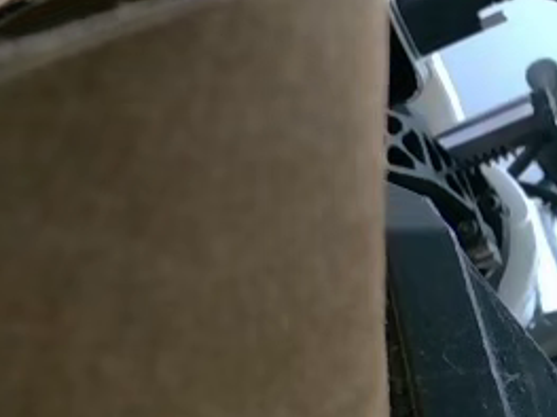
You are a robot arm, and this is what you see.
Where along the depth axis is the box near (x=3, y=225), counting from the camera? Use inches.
about 2.1 inches
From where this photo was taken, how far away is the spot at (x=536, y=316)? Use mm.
about 288 millimeters
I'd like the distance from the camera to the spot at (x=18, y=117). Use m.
about 0.052 meters
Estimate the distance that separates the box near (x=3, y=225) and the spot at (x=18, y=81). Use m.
about 0.009 meters
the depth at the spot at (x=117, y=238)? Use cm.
about 5.6 centimeters
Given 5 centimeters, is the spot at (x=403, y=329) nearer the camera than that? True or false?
false
